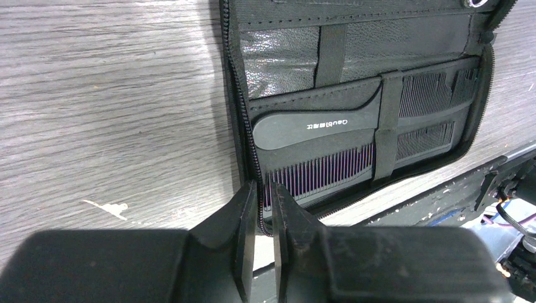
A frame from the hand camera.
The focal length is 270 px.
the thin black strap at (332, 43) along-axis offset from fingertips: 60 mm
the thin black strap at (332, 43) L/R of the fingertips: right
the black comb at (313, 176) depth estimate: 178 mm
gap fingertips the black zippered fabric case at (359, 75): 92 mm
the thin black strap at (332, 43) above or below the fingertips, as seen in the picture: above
